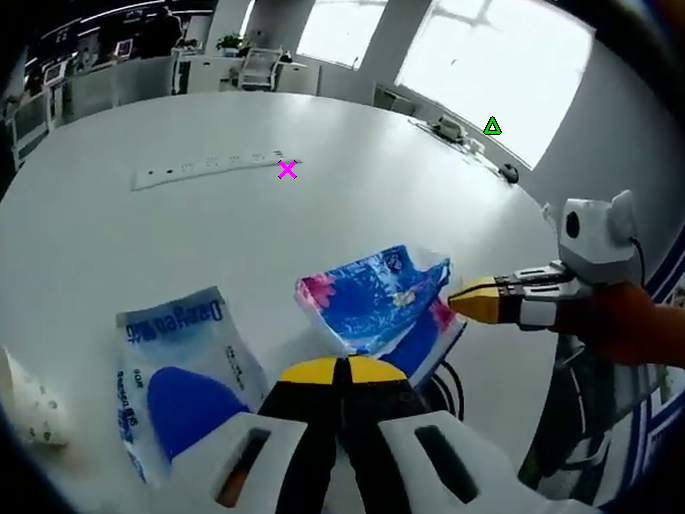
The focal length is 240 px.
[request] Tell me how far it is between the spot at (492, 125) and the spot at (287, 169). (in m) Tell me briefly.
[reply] Looks like 2.265 meters.
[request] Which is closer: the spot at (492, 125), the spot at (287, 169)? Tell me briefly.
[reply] The spot at (287, 169) is closest.
